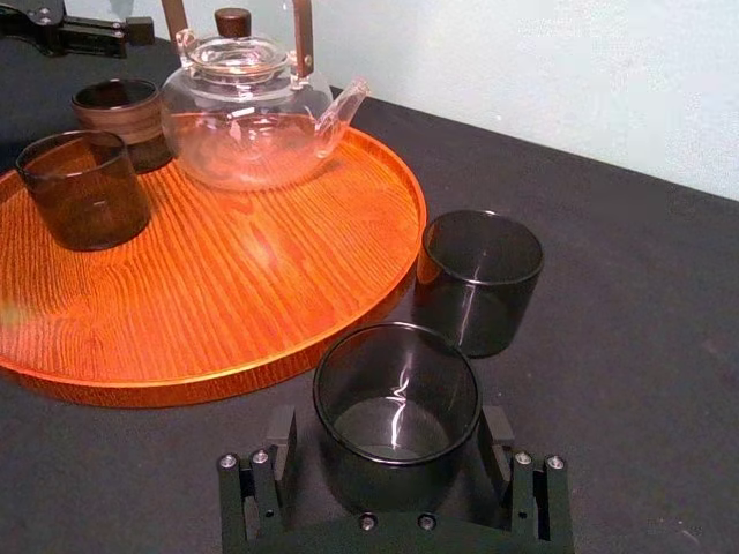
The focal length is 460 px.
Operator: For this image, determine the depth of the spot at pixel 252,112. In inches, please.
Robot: 13.3
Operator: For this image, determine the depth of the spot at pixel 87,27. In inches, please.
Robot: 12.6
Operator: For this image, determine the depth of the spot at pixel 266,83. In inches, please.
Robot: 13.3
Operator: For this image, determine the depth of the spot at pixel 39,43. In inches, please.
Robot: 12.4
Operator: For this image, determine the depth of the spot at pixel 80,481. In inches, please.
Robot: 8.0
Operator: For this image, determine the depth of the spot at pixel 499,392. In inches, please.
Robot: 9.6
